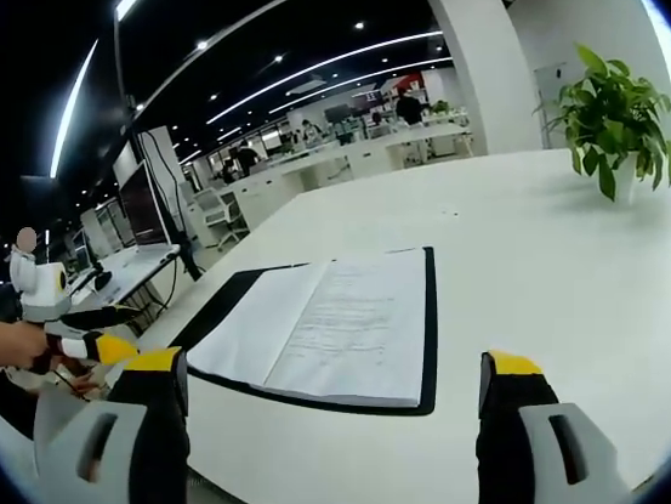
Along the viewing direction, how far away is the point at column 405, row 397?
214 millimeters
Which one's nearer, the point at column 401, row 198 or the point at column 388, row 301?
the point at column 388, row 301
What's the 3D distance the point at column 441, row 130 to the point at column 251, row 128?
4732 millimeters
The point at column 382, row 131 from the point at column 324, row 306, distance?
4026 millimeters
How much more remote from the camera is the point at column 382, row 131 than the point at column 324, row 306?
3387 millimeters
